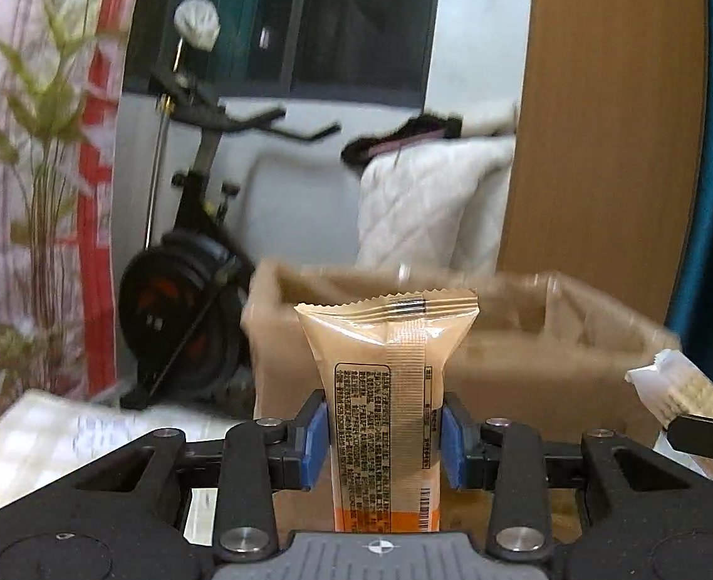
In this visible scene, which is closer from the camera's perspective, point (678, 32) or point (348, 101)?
point (678, 32)

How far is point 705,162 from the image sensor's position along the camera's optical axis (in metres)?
0.578

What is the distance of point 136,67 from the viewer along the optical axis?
1.505 m

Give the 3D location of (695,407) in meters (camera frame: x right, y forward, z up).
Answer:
(0.171, 0.186, -0.060)

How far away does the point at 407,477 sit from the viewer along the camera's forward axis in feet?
0.430

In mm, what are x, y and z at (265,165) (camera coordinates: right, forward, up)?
(-303, 1485, 408)

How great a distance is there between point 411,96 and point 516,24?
0.419 meters

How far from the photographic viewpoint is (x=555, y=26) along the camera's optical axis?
24.09 inches

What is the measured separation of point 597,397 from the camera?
10.41 inches

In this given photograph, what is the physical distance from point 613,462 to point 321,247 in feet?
4.633

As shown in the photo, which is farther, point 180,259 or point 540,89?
point 180,259

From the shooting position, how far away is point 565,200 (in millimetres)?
675

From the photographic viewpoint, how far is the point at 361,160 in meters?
1.094

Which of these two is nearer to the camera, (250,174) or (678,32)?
(678,32)

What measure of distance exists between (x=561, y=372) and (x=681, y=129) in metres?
0.604

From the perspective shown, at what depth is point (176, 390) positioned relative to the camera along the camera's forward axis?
139.4 cm

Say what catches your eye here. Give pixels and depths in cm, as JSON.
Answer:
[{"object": "open cardboard box", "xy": [523, 361], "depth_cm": 24.9}, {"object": "checked tablecloth", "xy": [46, 431], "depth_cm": 44.3}, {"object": "white quilted cover", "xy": [423, 205], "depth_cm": 87.5}, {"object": "wooden panel", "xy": [604, 118], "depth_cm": 62.5}, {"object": "exercise bike", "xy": [191, 305], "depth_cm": 128.2}]

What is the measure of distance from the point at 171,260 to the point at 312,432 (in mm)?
1287
